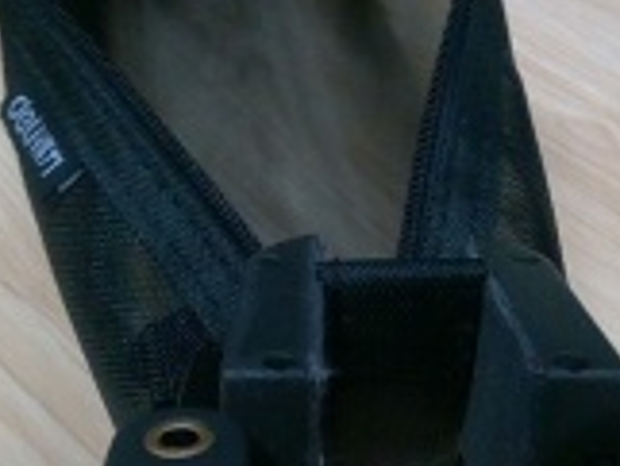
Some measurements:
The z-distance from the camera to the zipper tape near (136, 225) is 13 centimeters.
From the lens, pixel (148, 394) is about 12 centimeters away.
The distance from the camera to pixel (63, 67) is 16 centimeters.
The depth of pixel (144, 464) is 7 centimeters.
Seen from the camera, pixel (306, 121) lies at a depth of 24 centimeters.
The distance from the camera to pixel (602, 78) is 26 centimeters.
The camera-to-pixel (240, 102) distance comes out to 24 centimeters.
